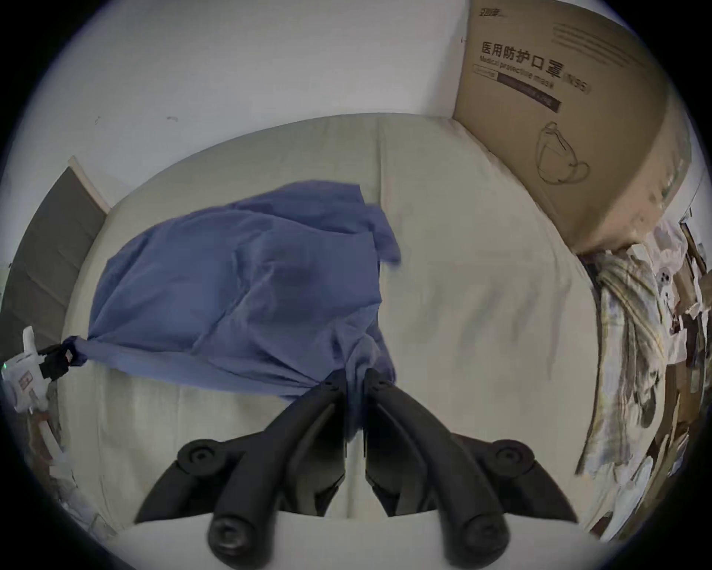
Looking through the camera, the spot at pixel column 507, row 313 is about 202 mm away.
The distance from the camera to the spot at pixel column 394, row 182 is 310 mm.
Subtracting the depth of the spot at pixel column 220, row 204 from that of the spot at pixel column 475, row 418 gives -157 mm.
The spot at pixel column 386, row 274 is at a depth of 228 mm.
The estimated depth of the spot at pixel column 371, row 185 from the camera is 306 mm.
